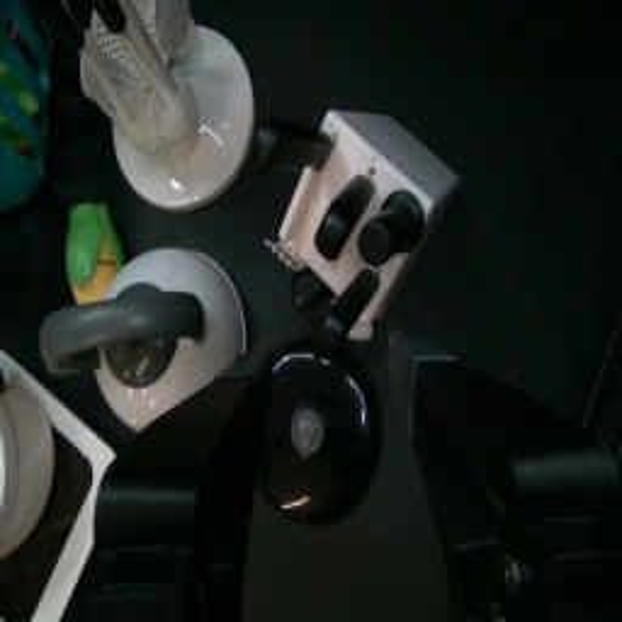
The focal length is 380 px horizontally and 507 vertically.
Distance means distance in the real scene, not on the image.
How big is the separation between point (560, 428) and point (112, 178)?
395 mm

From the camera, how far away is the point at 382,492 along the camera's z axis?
1.010ft

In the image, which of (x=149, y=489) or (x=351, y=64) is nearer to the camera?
(x=149, y=489)

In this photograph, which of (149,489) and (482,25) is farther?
(482,25)

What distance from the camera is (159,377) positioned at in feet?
0.912

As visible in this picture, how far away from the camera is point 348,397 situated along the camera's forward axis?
1.006 feet

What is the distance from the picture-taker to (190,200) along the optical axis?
0.344 m

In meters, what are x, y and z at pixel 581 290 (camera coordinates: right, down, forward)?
(0.219, -0.013, 0.305)

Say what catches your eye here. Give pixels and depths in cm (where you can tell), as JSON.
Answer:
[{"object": "knife block", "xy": [368, 207]}, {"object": "round plate", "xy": [215, 142], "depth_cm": 34.4}, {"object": "cleaver", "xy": [173, 18]}]

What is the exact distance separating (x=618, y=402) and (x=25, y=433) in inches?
17.81

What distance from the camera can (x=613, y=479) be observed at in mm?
71

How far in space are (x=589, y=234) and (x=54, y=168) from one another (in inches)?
19.34

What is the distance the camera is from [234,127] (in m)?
0.345

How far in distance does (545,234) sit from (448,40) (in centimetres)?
15.5

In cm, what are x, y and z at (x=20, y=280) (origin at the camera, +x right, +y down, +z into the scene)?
(-28.2, -2.3, 36.8)

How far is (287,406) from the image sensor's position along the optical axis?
31.0cm

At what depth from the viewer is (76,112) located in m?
0.380
